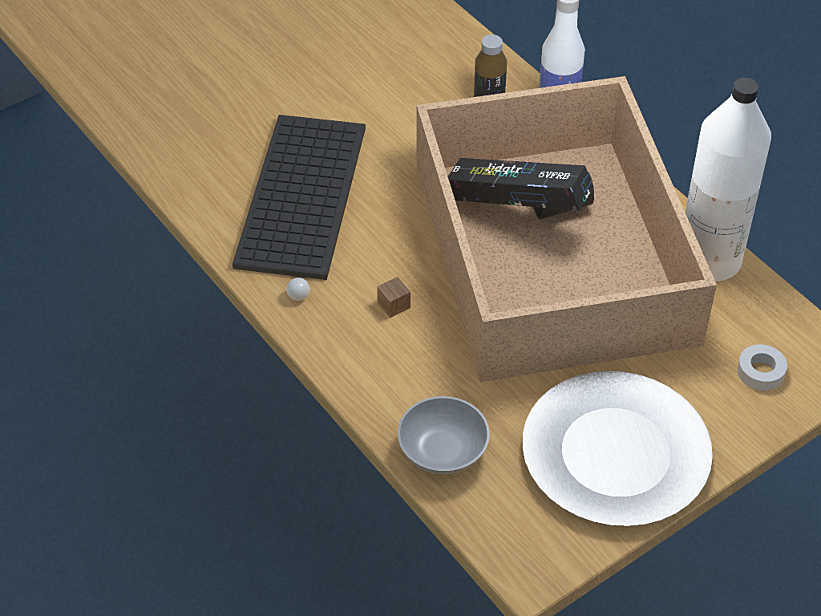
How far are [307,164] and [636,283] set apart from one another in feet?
1.647

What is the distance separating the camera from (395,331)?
6.893 feet

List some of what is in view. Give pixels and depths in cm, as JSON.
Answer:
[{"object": "block", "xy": [394, 297], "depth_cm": 209.7}]

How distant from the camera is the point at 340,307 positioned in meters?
2.128

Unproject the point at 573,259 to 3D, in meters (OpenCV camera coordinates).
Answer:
(0.223, -0.066, 2.180)

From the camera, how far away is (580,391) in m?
2.020

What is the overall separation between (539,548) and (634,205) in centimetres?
58.3

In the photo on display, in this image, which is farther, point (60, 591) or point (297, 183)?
point (60, 591)

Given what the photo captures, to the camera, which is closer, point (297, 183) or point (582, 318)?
point (582, 318)

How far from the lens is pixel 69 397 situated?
2.864 meters

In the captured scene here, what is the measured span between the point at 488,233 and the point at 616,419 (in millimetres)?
355

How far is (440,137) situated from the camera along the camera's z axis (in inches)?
88.55

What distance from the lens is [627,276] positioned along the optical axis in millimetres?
2160

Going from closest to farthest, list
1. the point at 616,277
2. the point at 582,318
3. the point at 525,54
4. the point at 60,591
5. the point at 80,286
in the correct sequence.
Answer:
the point at 582,318 < the point at 616,277 < the point at 60,591 < the point at 80,286 < the point at 525,54

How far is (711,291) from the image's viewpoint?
78.82 inches

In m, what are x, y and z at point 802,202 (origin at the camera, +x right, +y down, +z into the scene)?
(0.782, -0.210, 3.181)

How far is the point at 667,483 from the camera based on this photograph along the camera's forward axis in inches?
76.23

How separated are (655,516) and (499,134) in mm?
640
